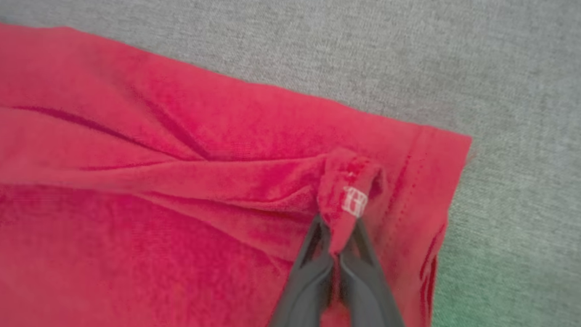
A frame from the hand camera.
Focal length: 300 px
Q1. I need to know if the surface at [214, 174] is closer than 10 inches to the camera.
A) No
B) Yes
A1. B

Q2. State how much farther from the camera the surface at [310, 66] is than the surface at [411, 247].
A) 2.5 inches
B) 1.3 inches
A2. B

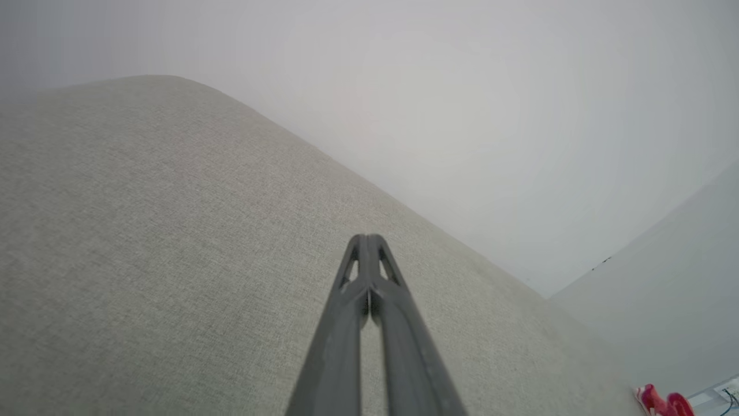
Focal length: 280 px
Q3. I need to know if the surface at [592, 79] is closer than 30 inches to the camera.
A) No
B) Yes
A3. B

